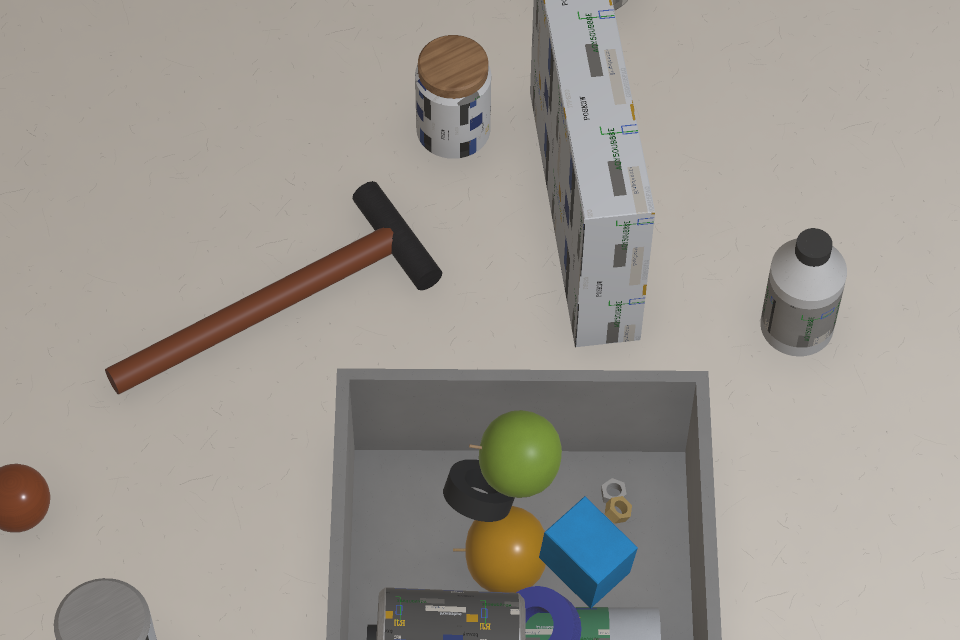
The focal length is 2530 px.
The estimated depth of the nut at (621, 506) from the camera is 2.1 m.
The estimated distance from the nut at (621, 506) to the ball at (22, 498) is 0.5 m.
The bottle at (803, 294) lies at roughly 2.1 m from the camera.
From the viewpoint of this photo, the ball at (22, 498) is 2.1 m away.
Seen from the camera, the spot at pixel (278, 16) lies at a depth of 2.4 m.
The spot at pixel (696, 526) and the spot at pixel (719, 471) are 0.1 m apart.
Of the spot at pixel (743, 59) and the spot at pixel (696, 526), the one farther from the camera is the spot at pixel (743, 59).
